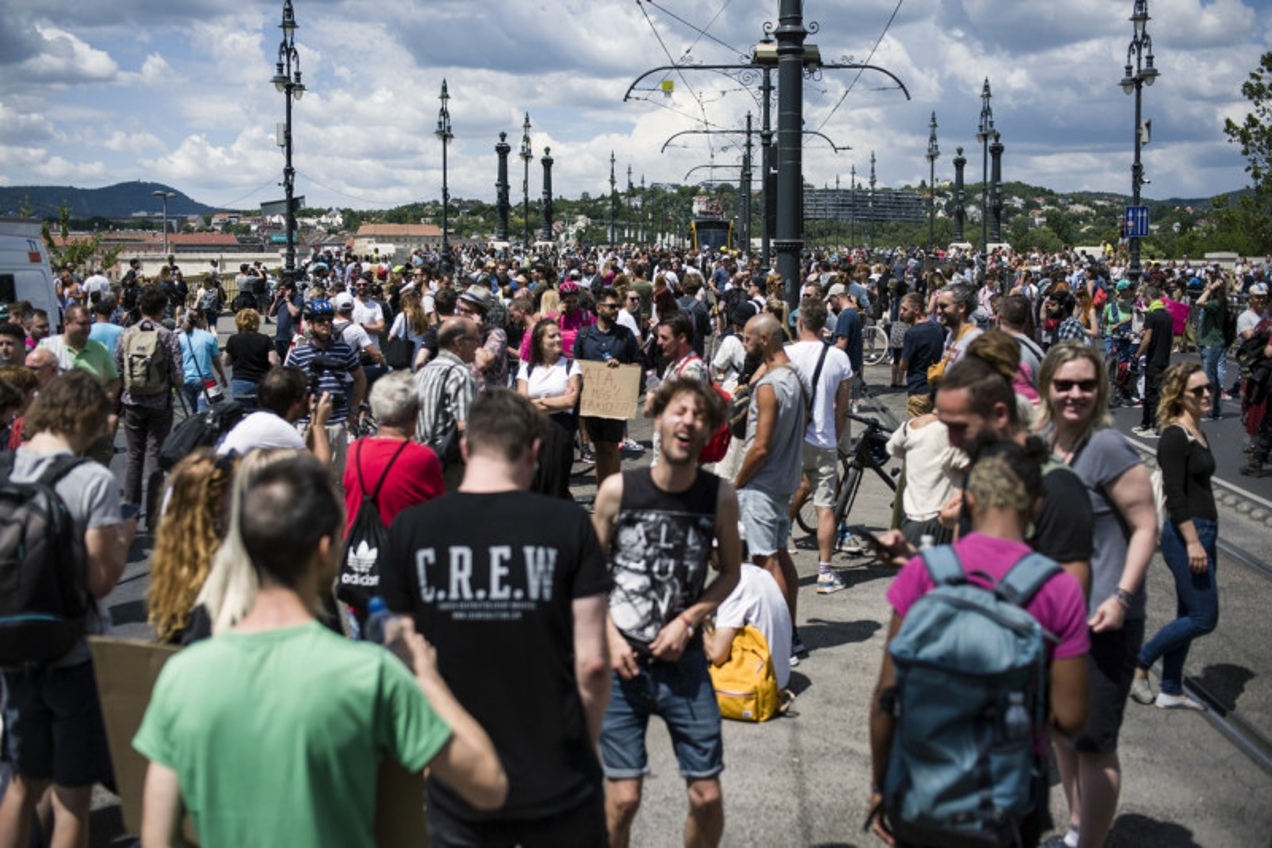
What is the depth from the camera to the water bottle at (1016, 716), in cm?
286.7
